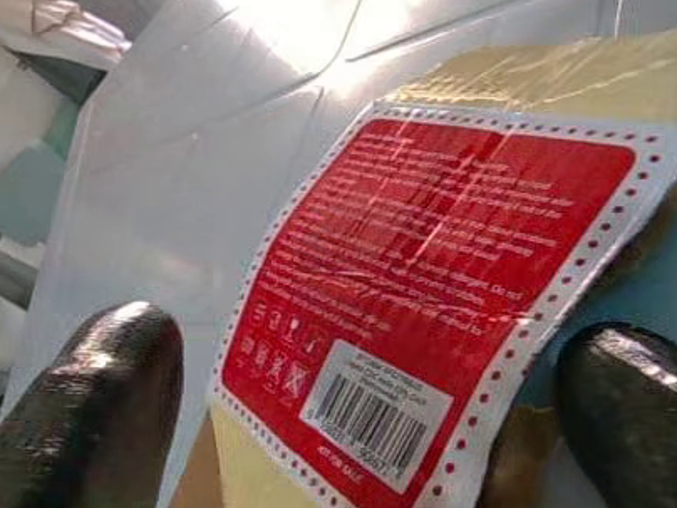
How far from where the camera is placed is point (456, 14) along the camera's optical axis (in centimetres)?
19.9

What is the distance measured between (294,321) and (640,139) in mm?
79

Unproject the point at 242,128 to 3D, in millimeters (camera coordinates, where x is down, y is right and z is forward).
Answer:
(-55, -42, 301)

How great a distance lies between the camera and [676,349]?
0.280 feet

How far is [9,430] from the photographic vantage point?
0.221ft

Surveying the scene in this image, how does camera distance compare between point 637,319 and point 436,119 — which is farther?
point 436,119

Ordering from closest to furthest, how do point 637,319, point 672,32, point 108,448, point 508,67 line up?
1. point 108,448
2. point 637,319
3. point 672,32
4. point 508,67

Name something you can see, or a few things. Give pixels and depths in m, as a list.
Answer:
- flat packet (446,270): 0.125 m

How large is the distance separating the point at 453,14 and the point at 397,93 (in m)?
0.038

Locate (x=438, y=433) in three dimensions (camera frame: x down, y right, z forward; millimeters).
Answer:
(28, 16, 107)

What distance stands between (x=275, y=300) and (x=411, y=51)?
0.095 meters

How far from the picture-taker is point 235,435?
0.505 feet

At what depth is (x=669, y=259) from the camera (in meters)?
0.103

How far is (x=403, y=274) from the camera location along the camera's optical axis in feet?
0.436

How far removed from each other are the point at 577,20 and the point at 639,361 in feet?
0.303

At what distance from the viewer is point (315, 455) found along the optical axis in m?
0.126

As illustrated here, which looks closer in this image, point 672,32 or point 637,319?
point 637,319

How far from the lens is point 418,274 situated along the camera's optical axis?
5.11 inches
